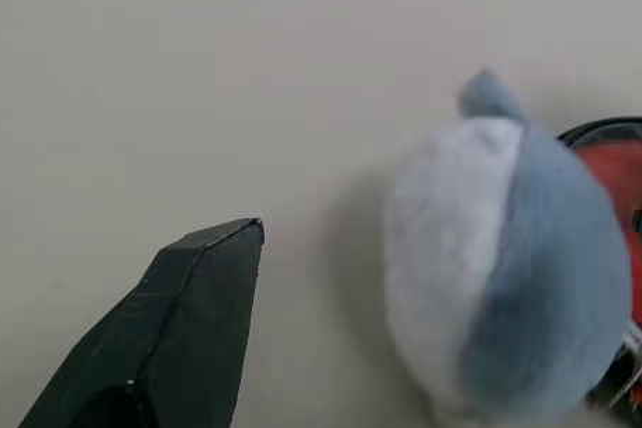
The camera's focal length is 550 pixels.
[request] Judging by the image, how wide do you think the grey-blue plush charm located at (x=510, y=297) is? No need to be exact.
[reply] 7 centimetres
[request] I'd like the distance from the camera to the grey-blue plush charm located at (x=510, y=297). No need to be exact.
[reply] 12 centimetres
